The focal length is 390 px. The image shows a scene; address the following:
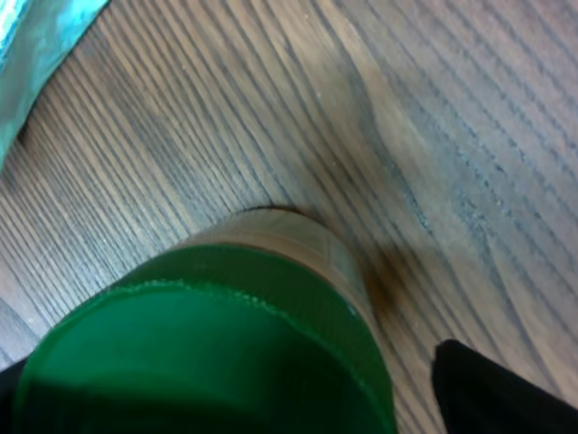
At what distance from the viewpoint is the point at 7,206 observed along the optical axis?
5.96 inches

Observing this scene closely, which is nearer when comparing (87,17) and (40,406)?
(40,406)

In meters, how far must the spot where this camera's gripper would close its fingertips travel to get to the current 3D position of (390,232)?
0.065

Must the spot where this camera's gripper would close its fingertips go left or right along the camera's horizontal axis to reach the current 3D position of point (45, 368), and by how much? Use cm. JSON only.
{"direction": "left", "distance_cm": 3.2}

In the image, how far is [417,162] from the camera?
5.18 inches

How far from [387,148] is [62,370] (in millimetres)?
110

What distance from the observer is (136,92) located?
13.9 cm

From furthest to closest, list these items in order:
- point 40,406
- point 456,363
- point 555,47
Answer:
point 555,47
point 456,363
point 40,406

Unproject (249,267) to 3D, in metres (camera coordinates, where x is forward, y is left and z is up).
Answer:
(0.065, 0.007, -0.008)

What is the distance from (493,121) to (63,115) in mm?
152

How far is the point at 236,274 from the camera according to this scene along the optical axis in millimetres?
61

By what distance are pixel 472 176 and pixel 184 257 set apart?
0.334 ft

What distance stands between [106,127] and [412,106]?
10.9 cm

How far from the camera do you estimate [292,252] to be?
8.3 cm

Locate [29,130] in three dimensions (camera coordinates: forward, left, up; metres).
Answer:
(0.146, 0.102, 0.034)

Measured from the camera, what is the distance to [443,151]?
0.427ft

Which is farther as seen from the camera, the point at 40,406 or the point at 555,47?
the point at 555,47

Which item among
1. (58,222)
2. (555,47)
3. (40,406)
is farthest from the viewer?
(58,222)

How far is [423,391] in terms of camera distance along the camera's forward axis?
0.465ft

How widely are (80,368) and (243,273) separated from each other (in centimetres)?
3.0

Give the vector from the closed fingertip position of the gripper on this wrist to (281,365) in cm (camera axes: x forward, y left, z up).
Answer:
(-4.0, -0.6, 1.3)

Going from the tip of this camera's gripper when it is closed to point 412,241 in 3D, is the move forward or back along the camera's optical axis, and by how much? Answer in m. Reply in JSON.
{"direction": "forward", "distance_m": 0.040}

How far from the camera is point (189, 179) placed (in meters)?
0.141

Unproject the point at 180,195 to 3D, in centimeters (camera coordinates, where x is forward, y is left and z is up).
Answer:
(14.2, 4.1, 0.8)

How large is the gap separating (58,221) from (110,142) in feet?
0.129

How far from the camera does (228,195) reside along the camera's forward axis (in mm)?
140
